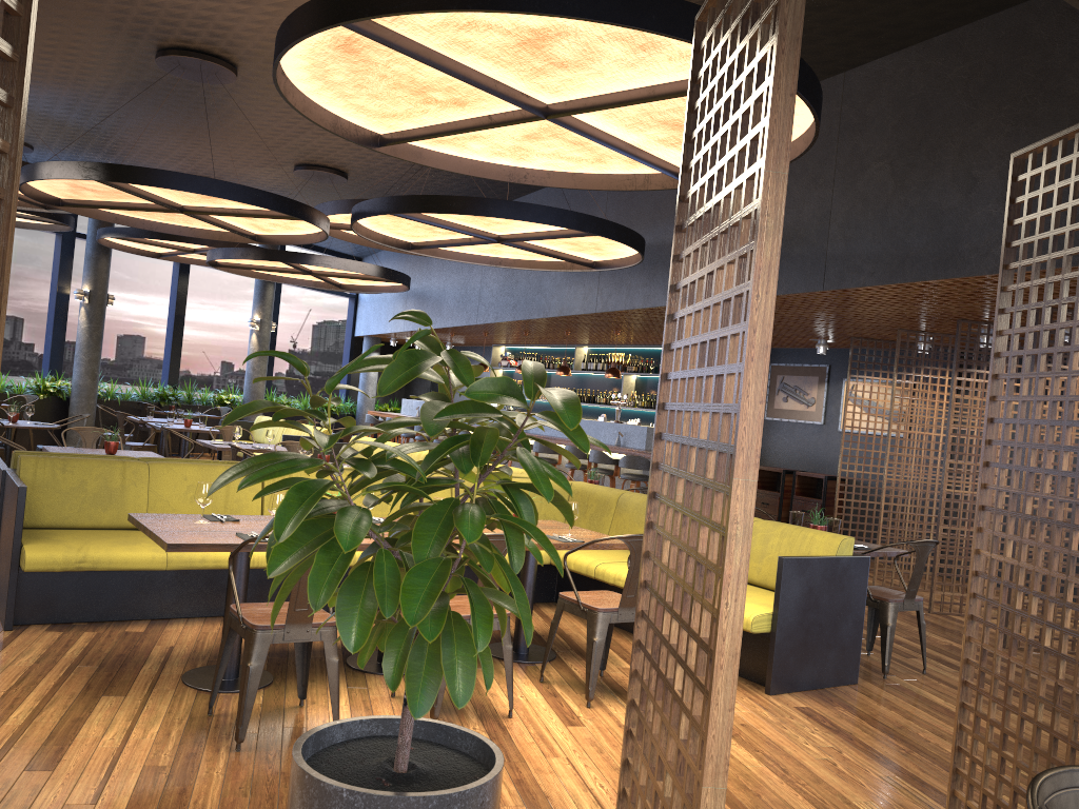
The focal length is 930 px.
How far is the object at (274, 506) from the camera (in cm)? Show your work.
Endpoints: (285, 490), (271, 519)
True span ≈ 15.7 cm
Span in pixels = sqrt((285 - 271)^2 + (519 - 490)^2) = 32 px
Distance from the camera = focal length * true span / span in pixels = 930 * 15.7 / 32 = 456.3 cm
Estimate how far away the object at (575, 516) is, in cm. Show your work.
Endpoints: (573, 501), (573, 539)
True span ≈ 22.9 cm
Span in pixels = 539 - 501 = 38 px
Distance from the camera = focal length * true span / span in pixels = 930 * 22.9 / 38 = 560.4 cm
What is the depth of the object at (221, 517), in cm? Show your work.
Endpoints: (202, 517), (240, 519)
True span ≈ 20.0 cm
Span in pixels = sqrt((240 - 202)^2 + (519 - 517)^2) = 38 px
Distance from the camera = focal length * true span / span in pixels = 930 * 20.0 / 38 = 489.5 cm
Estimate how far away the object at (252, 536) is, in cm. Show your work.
Endpoints: (236, 535), (272, 536)
True span ≈ 17.2 cm
Span in pixels = sqrt((272 - 236)^2 + (536 - 535)^2) = 36 px
Distance from the camera = focal length * true span / span in pixels = 930 * 17.2 / 36 = 444.3 cm
